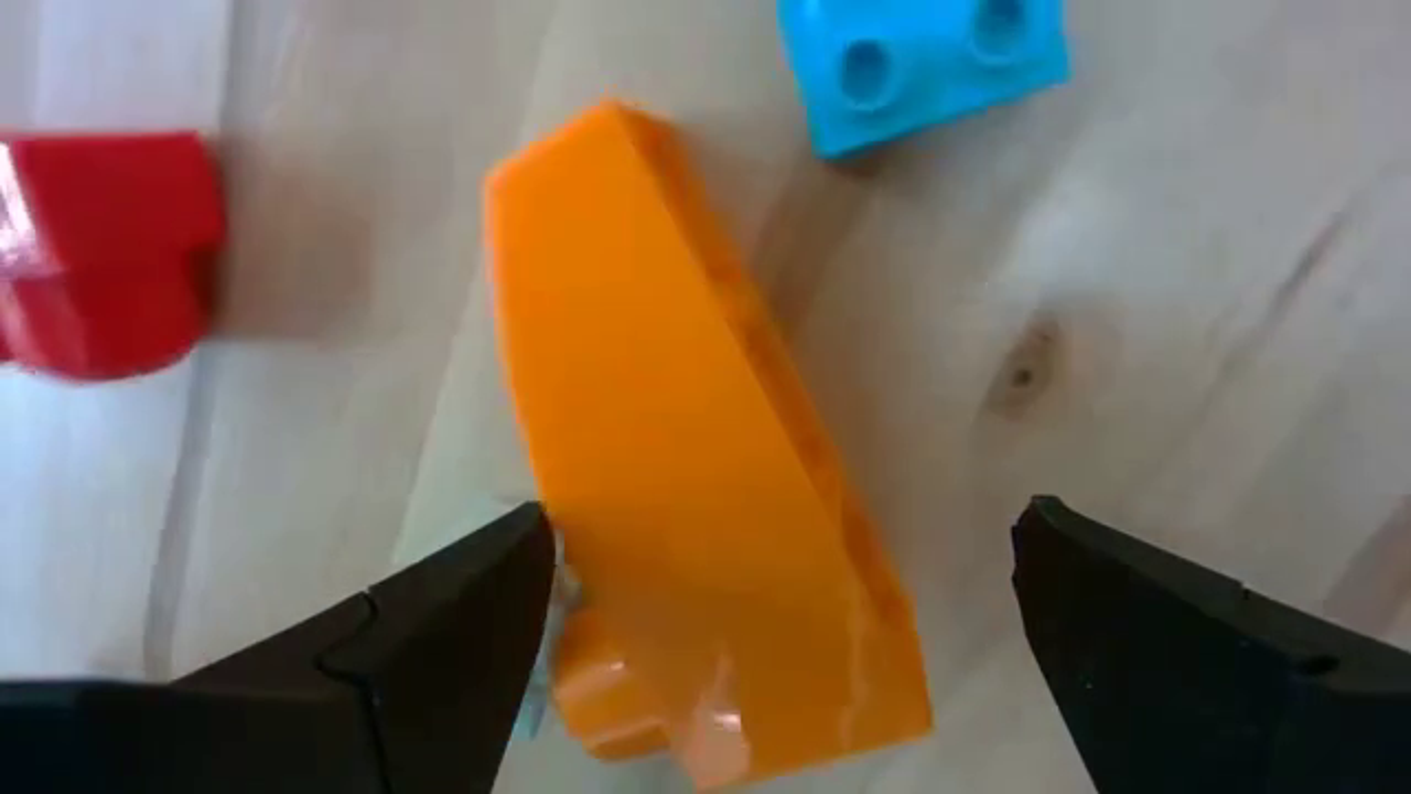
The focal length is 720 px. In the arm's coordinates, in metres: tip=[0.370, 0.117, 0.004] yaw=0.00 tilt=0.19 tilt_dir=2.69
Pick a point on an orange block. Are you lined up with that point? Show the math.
Orange block: pixel (695, 550)
Where the gripper would land: (777, 527)
Error right in the picture ≈ -0.010 m
Error up in the picture ≈ 0.003 m
Picture right, in the arm's axes = (cos(yaw), sin(yaw)) = (cos(0.00), sin(0.00)) = (1.000, 0.000)
Picture up, in the arm's axes = (-sin(yaw), cos(yaw)) = (0.000, 1.000)
Move = error right × picture right + error up × picture up = -0.010 × (1.000, 0.000) + 0.003 × (0.000, 1.000) = (-0.010, 0.003) m
Goal = tip + move = (0.370, 0.117) + (-0.010, 0.003) = (0.360, 0.120) m
Distance to move = √((-0.010)² + 0.003²) = 0.010 m
Lined up (within 0.02 m)? 0.010 < 0.02, so yes
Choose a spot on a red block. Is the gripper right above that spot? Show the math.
Red block: pixel (100, 243)
Where the gripper would land: (777, 527)
Error right in the picture ≈ -0.102 m
Error up in the picture ≈ 0.042 m
Picture right, in the arm's axes = (cos(yaw), sin(yaw)) = (cos(0.00), sin(0.00)) = (1.000, 0.000)
Picture up, in the arm's axes = (-sin(yaw), cos(yaw)) = (0.000, 1.000)
Move = error right × picture right + error up × picture up = -0.102 × (1.000, 0.000) + 0.042 × (0.000, 1.000) = (-0.102, 0.042) m
Goal = tip + move = (0.370, 0.117) + (-0.102, 0.042) = (0.268, 0.159) m
Distance to move = √((-0.102)² + 0.042²) = 0.110 m
Lined up (within 0.02 m)? 0.110 ≥ 0.02, so no
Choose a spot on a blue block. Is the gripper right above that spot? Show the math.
Blue block: pixel (927, 65)
Where the gripper would land: (777, 527)
Error right in the picture ≈ 0.017 m
Error up in the picture ≈ 0.064 m
Picture right, in the arm's axes = (cos(yaw), sin(yaw)) = (cos(0.00), sin(0.00)) = (1.000, 0.000)
Picture up, in the arm's axes = (-sin(yaw), cos(yaw)) = (0.000, 1.000)
Move = error right × picture right + error up × picture up = 0.017 × (1.000, 0.000) + 0.064 × (0.000, 1.000) = (0.017, 0.064) m
Goal = tip + move = (0.370, 0.117) + (0.017, 0.064) = (0.387, 0.181) m
Distance to move = √(0.017² + 0.064²) = 0.066 m
Lined up (within 0.02 m)? 0.066 ≥ 0.02, so no
